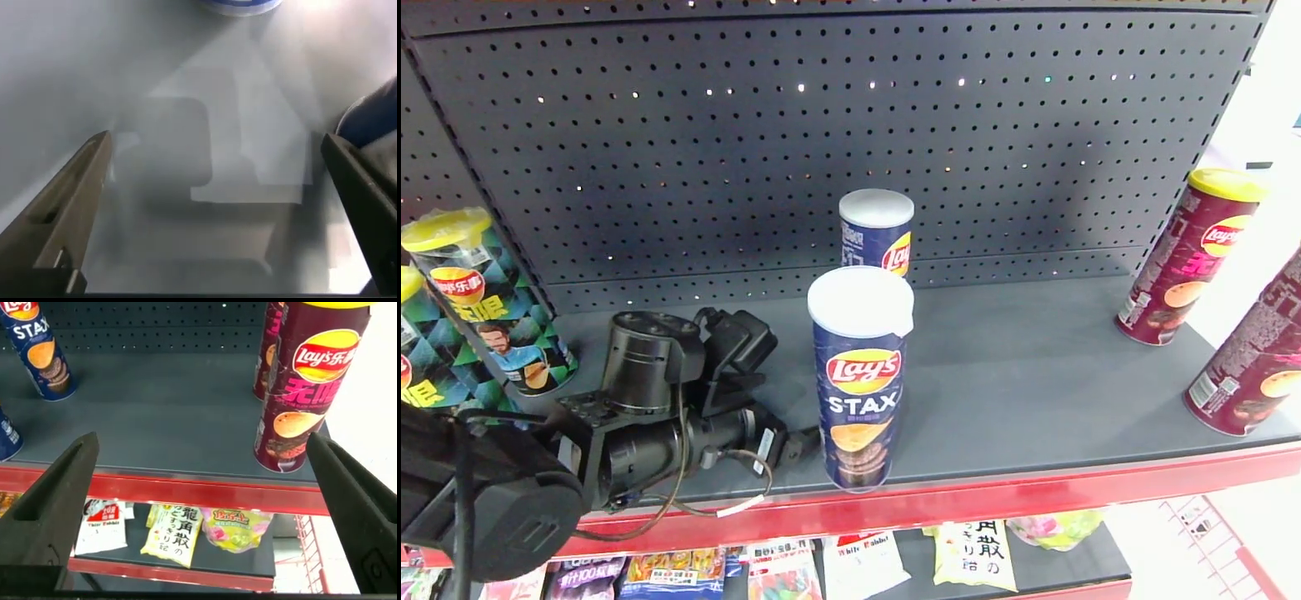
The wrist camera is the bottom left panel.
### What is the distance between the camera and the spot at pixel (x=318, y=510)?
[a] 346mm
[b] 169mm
[a]

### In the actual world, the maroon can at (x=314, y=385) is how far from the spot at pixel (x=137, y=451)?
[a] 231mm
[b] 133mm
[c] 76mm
[a]

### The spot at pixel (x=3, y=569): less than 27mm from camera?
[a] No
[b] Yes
[a]

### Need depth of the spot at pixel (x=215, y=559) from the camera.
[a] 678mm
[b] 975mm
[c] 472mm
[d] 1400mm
[a]

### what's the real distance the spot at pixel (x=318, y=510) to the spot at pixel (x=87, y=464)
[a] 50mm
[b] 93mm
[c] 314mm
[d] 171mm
[c]

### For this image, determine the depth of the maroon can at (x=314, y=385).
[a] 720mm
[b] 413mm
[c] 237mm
[c]

